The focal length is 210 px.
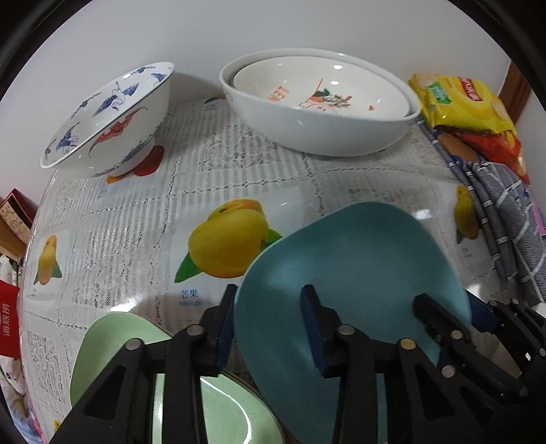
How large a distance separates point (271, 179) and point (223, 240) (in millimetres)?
68

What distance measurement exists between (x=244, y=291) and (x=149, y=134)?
0.570ft

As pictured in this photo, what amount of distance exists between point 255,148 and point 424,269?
0.18 m

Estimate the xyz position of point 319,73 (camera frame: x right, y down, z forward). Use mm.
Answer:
(64, -211, 205)

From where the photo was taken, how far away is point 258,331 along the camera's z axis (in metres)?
0.10

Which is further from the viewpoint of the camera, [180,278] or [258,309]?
[180,278]

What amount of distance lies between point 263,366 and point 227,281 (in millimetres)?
61

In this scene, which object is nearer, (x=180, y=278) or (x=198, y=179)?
(x=180, y=278)

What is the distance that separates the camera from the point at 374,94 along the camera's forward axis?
184mm

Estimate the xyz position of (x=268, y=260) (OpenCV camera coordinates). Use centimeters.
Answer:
(-0.1, 1.3, 11.7)

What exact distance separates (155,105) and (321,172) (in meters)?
0.16

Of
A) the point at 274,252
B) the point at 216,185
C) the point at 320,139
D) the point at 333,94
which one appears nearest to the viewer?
the point at 274,252

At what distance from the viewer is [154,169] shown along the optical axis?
0.613ft

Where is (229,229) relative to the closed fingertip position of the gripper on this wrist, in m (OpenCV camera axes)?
(-0.028, -0.040, 0.013)

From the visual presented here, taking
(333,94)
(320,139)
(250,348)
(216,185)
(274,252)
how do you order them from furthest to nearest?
(333,94) → (216,185) → (320,139) → (274,252) → (250,348)

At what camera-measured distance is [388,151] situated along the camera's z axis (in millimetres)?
190

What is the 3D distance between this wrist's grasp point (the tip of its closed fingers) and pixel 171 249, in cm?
7.7

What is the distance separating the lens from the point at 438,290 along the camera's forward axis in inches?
4.24

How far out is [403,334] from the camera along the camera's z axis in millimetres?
110

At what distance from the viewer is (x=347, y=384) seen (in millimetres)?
51

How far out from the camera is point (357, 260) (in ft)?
0.42

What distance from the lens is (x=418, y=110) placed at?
0.12 meters

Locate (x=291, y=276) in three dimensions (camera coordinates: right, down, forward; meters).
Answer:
(0.013, 0.023, 0.123)

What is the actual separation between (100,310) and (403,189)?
0.29 m

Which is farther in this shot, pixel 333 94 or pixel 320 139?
pixel 333 94

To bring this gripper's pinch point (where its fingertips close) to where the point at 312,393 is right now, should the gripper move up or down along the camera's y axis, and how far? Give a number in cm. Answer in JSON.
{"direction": "down", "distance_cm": 5.4}

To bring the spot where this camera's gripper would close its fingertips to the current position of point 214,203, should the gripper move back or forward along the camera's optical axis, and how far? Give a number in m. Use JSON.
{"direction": "forward", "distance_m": 0.033}
